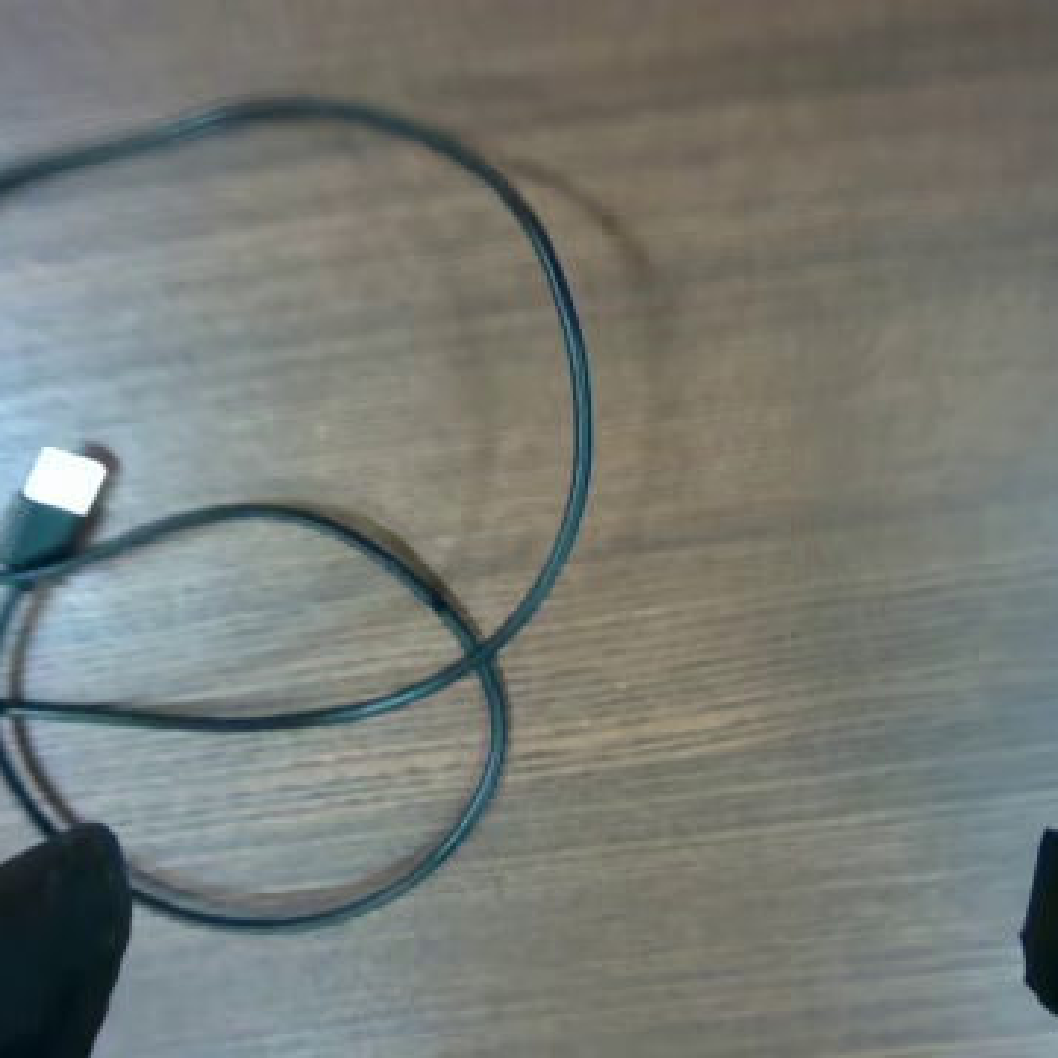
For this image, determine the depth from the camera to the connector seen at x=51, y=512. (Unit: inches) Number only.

8.8

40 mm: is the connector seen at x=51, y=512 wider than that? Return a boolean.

false

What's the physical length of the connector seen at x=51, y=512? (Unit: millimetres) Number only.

30

